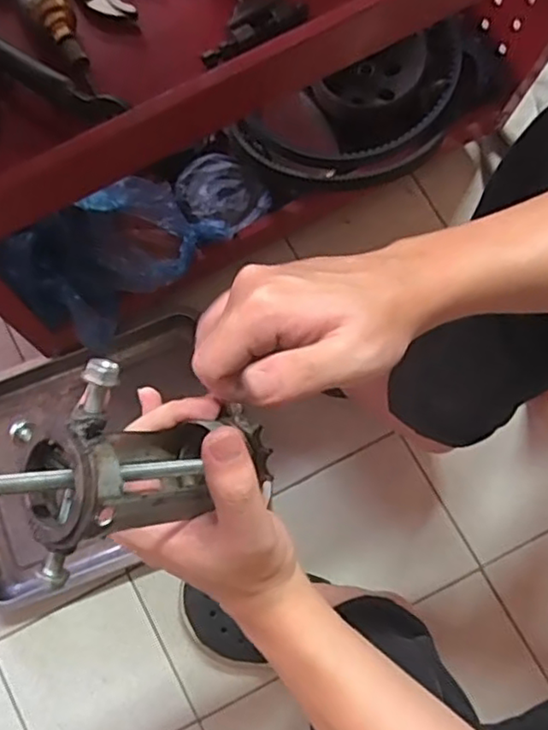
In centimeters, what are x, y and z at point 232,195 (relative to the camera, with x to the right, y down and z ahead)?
(-5.8, -20.4, 80.2)

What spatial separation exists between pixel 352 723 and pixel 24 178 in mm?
419

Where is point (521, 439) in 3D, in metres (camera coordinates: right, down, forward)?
(0.298, 0.098, 0.842)

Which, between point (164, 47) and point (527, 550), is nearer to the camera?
point (164, 47)

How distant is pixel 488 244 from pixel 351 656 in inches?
7.99

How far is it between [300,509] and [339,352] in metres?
0.573

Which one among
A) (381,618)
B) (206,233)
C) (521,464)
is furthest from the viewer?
(521,464)

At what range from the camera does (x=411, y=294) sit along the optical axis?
0.316 metres

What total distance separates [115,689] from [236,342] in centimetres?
63.3

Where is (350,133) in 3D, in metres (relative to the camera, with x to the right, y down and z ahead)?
(0.086, -0.279, 0.834)

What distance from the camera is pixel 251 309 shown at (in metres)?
0.289

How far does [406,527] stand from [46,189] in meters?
0.593

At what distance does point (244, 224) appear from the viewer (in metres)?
0.788

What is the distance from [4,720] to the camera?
0.714 m

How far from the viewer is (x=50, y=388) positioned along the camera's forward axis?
82.1 centimetres

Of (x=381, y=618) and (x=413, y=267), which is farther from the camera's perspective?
(x=381, y=618)

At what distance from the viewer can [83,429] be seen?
23.0cm

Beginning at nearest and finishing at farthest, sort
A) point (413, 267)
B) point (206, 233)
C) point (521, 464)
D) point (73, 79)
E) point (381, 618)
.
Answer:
point (413, 267) < point (73, 79) < point (381, 618) < point (206, 233) < point (521, 464)

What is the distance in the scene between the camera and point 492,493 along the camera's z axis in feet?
2.741

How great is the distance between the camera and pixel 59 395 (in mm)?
826

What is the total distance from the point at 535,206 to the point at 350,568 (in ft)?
1.885

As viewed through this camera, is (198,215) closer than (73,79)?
No

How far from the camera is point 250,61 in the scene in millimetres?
502
